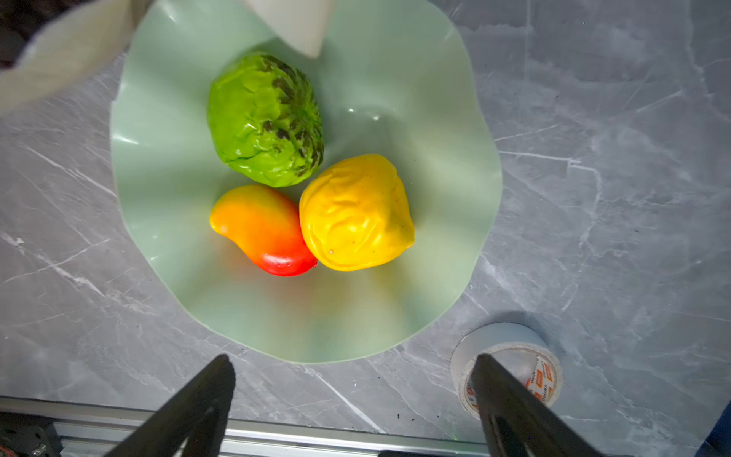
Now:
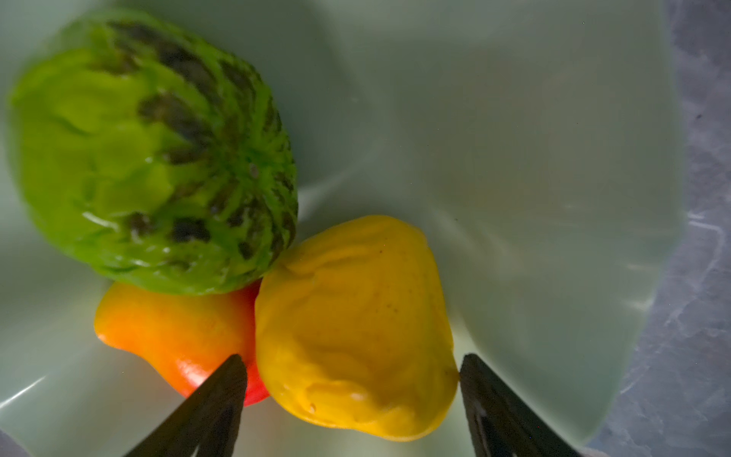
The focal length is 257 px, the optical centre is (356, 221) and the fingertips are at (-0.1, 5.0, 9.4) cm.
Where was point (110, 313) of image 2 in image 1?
[220, 210]
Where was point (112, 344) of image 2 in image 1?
[219, 231]
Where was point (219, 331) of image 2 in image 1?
[279, 219]
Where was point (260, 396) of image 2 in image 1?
[302, 270]
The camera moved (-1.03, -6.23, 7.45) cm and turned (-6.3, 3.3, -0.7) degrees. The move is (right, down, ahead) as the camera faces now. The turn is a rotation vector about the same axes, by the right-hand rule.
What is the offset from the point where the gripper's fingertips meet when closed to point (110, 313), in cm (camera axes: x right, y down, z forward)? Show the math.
Same point in image 1: (220, 210)
Lens distortion: small
With the camera's turn undone = (220, 210) rotated by (6.3, -3.3, 0.7) degrees = (199, 179)
Parallax in y = 179 - 313 = -134 px
Pixels from centre = 179 - 221 = -42 px
Depth = (focal length * move down - pixels from centre * move ahead) / parallax = (257 * (-6.23) - (-42) * 7.45) / (-134) = (-1601.11 - (-312.9)) / (-134) = -1288.21 / (-134) = 9.6 cm
Right of the camera ~ -9.3 cm
Down from the camera ~ 3.2 cm
Offset = (right, down, depth) - fingertips = (-9.3, 3.2, 9.6) - (-0.1, 5.0, 9.4) = (-9.2, -1.8, 0.2) cm
Would closing now pinch that exact spot? no
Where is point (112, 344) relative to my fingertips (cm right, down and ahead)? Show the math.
Same point in image 1: (219, 231)
Lens distortion: small
With the camera's turn undone = (219, 231) rotated by (6.3, -3.3, 0.7) degrees = (199, 201)
Parallax in y = 201 - 344 = -143 px
Pixels from centre = 201 - 221 = -20 px
Depth = (focal length * move down - pixels from centre * move ahead) / parallax = (257 * (-6.23) - (-20) * 7.45) / (-143) = (-1601.11 - (-149)) / (-143) = -1452.11 / (-143) = 10.2 cm
Right of the camera ~ -9.7 cm
Down from the camera ~ 4.5 cm
Offset = (right, down, depth) - fingertips = (-9.7, 4.5, 10.2) - (-0.1, 5.0, 9.4) = (-9.6, -0.5, 0.8) cm
Would closing now pinch that exact spot? no
